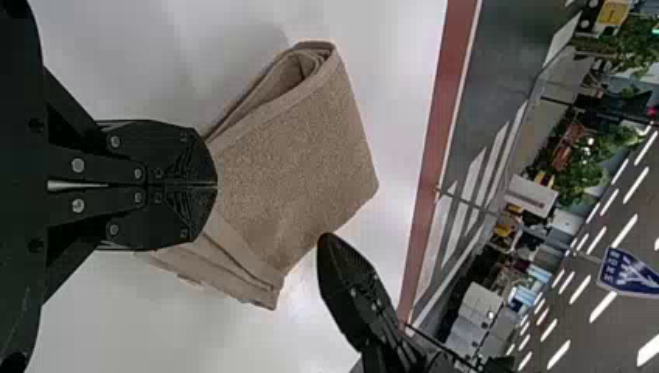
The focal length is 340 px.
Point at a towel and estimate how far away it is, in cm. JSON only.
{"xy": [285, 139], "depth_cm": 25.1}
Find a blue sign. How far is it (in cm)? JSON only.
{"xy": [628, 277], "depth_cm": 252.8}
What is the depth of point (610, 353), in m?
5.273
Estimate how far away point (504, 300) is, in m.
7.868
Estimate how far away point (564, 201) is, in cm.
829.7
